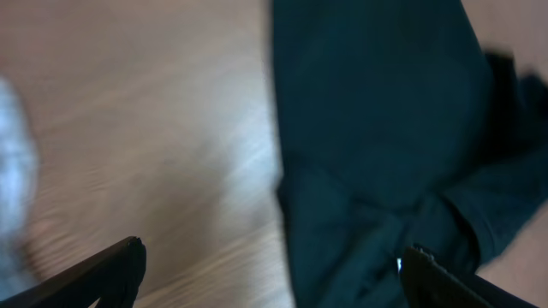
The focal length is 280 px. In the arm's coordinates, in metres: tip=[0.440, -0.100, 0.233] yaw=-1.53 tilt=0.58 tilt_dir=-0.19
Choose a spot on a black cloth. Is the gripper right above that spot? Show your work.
Black cloth: pixel (412, 125)
Spot straight below the gripper: (244, 203)
Gap right in the picture ≈ 0.222 m
Gap up in the picture ≈ 0.102 m
Picture right, in the arm's axes = (cos(yaw), sin(yaw)) = (cos(-1.53), sin(-1.53)) = (0.041, -0.999)
Picture up, in the arm's axes = (-sin(yaw), cos(yaw)) = (0.999, 0.041)
Move = gap right * picture right + gap up * picture up = 0.222 * (0.041, -0.999) + 0.102 * (0.999, 0.041) = (0.111, -0.218) m
Goal = tip + move = (0.440, -0.100) + (0.111, -0.218) = (0.551, -0.318) m
Length of the move = sqrt(0.111^2 + (-0.218)^2) = 0.245 m
Lined up (within 0.02 m)? 0.245 >= 0.02, so no
